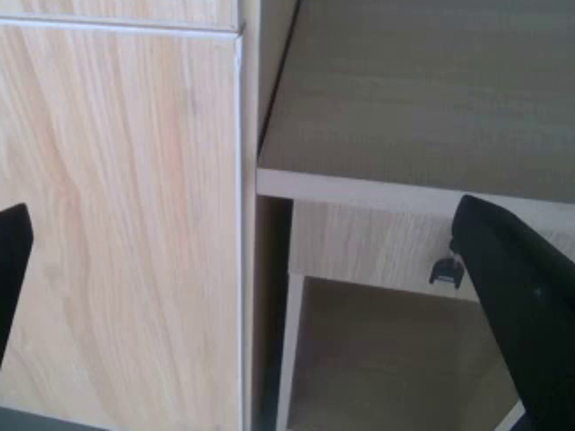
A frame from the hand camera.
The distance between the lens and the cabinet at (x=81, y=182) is 0.47 metres.
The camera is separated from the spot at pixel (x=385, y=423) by 0.89 metres.
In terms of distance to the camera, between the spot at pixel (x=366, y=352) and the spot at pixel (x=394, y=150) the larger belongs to the spot at pixel (x=366, y=352).
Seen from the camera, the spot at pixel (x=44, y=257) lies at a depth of 0.56 metres.
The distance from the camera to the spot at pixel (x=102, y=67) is 0.38 metres.
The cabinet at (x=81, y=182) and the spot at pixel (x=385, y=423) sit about 0.63 metres from each other.
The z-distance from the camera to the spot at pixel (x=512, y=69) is 0.53 metres.
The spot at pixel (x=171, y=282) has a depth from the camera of 0.56 metres.
